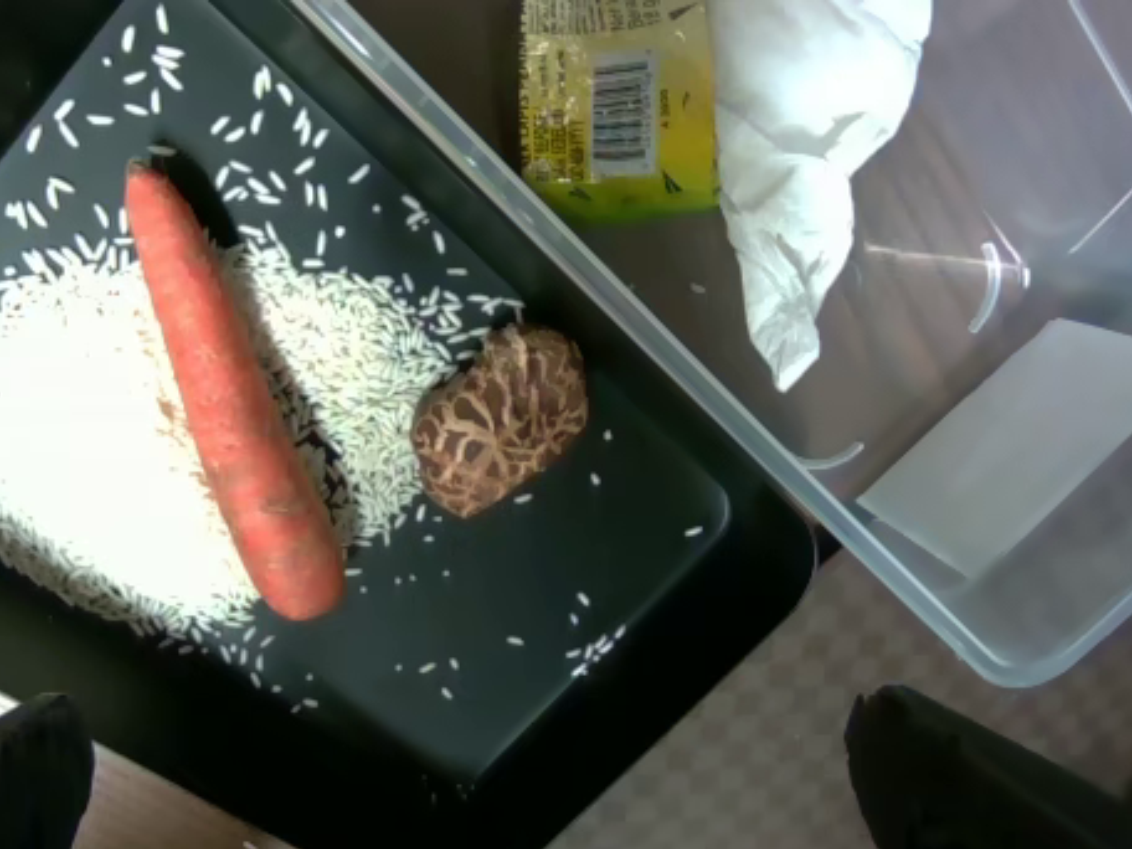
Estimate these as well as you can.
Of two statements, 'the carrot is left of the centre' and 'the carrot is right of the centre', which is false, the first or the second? the second
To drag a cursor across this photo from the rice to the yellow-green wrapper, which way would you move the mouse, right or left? right
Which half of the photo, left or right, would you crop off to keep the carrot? right
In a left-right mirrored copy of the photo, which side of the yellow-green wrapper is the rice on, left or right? right
